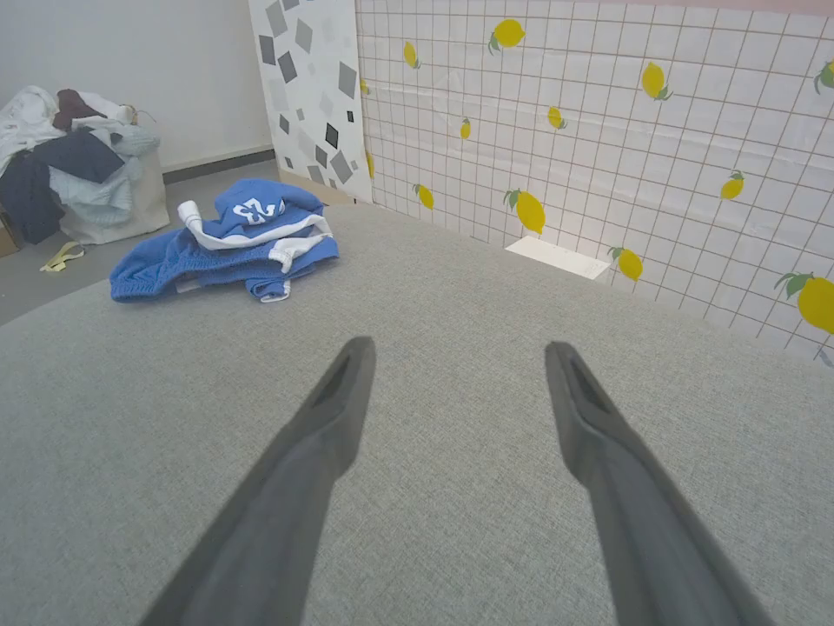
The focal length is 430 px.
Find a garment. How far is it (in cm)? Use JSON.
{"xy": [29, 205], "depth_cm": 119.3}
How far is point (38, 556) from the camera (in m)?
0.23
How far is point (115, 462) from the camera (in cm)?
26.7
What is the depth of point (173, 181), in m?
1.77
